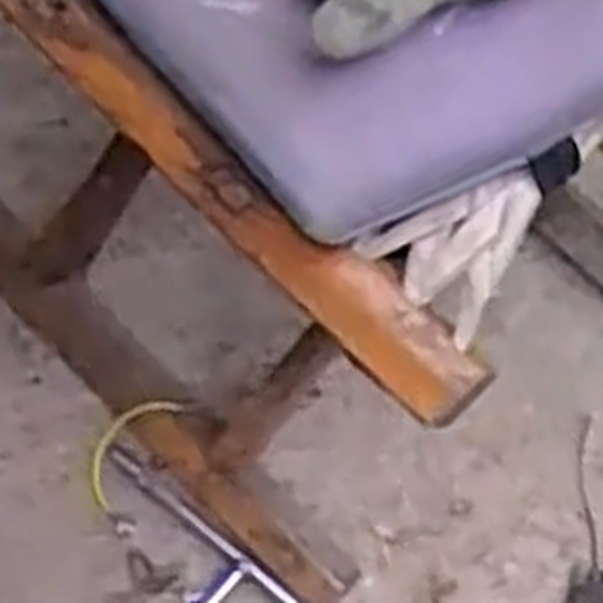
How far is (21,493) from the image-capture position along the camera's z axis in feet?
2.452

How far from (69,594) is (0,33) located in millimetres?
312

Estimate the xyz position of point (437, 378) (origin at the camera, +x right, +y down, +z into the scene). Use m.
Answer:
(0.045, 0.025, 0.490)

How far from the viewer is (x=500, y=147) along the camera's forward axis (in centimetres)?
53.5

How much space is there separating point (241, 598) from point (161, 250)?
7.73 inches

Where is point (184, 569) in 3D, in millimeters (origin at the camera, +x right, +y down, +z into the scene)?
(-58, 133, 739)

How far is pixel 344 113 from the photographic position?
50.7 centimetres

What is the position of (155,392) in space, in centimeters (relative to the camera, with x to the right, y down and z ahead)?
(-7.6, 4.7, 77.7)

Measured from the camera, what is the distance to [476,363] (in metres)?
0.504

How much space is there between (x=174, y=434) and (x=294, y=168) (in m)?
0.269

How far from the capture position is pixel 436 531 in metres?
0.761

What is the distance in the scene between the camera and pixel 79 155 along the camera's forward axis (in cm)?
81.6

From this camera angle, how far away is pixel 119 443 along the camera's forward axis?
0.745 m

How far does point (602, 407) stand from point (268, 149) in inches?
14.16

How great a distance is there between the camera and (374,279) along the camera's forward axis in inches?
20.09

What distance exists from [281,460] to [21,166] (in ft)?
0.699

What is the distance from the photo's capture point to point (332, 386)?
79.2 cm

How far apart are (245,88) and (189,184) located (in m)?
0.041
